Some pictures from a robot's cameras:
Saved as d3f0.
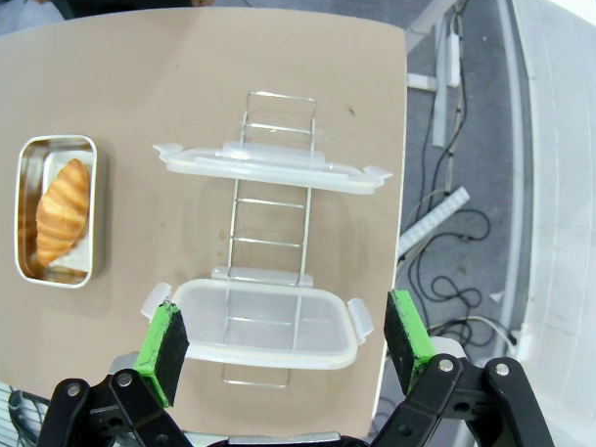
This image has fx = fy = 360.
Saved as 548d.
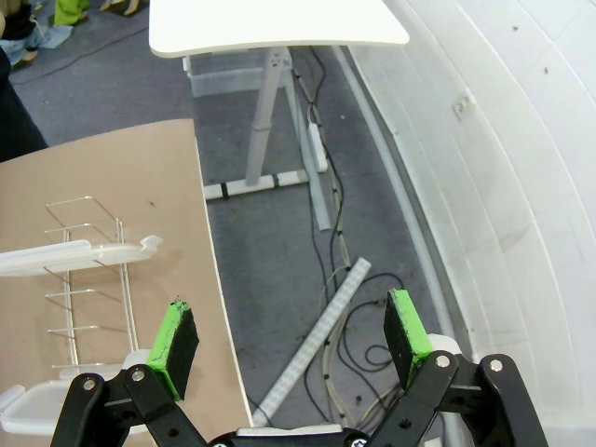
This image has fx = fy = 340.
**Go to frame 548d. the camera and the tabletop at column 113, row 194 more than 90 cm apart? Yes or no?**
No.

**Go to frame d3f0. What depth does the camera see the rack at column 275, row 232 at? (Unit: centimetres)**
Approximately 43.8 cm.

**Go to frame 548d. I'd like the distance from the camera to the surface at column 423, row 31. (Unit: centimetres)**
Approximately 133.3 cm.

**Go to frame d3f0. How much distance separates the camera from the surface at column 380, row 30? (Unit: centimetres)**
Approximately 45.1 cm.

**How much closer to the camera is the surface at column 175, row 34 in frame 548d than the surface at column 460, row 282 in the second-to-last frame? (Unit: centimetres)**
93.1 cm.

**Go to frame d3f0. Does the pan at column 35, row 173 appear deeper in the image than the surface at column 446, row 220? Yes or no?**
No.

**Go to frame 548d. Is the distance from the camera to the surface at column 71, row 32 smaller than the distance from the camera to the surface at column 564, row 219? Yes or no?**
No.

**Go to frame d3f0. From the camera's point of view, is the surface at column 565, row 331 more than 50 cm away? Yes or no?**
Yes.

